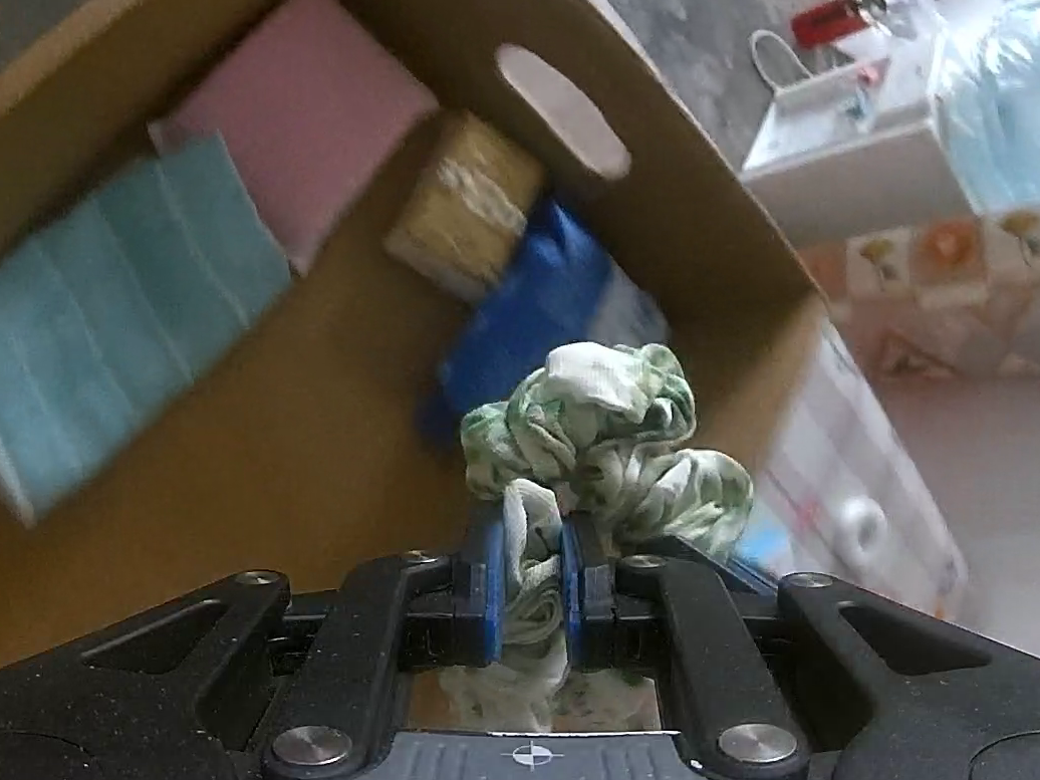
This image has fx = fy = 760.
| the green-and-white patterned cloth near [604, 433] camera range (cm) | 14 |
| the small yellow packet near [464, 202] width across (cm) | 5 |
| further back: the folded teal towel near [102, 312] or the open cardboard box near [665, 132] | open cardboard box |
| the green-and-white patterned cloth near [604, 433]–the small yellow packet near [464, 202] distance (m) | 0.20 |
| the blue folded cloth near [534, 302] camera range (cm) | 31 |
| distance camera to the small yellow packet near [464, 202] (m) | 0.32 |
